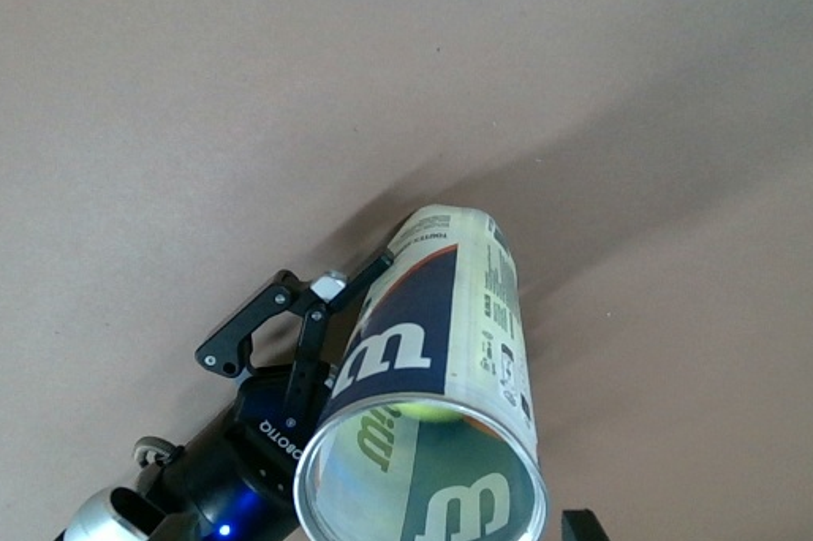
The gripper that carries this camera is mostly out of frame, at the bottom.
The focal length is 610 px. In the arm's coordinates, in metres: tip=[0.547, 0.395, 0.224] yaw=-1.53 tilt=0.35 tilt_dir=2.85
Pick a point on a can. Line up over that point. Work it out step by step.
Can: at (421, 489)
Going straight down, the gripper lands at: (445, 236)
Offset right in the image: about 0.003 m
Offset up in the image: about -0.046 m
Image right, in the arm's axes = (cos(yaw), sin(yaw)) = (cos(-1.53), sin(-1.53)) = (0.041, -0.999)
Image up, in the arm's axes = (-sin(yaw), cos(yaw)) = (0.999, 0.041)
Move = offset right * image right + offset up * image up = 0.003 * (0.041, -0.999) + (-0.046) * (0.999, 0.041) = (-0.046, -0.005) m
New position = tip + move = (0.547, 0.395) + (-0.046, -0.005) = (0.501, 0.390) m
Length of the move = sqrt((-0.046)^2 + (-0.005)^2) = 0.046 m
Lined up before moving (within 0.02 m)? 0.046 >= 0.02, so no
